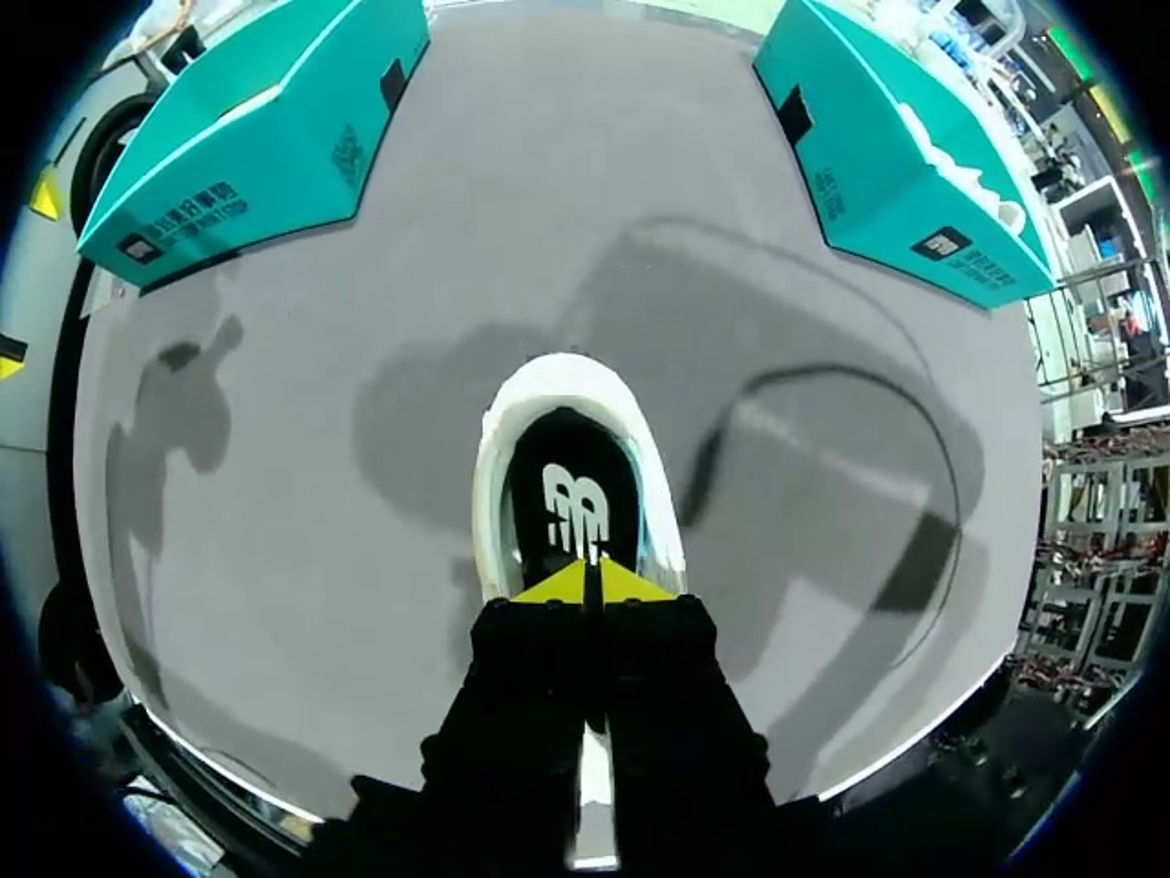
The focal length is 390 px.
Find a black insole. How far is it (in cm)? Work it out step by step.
Location: (571, 474)
Edge pixels: (513, 502), (637, 482)
Apparent span = √((637 − 513)² + (502 − 482)²) = 126 px
Actual span ≈ 5.1 cm
Depth = focal length × actual span ÷ apparent span = 390 × 5.1 ÷ 126 = 15.8 cm
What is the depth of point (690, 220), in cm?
26.1
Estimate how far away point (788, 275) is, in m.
0.266
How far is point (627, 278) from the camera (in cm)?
25.0
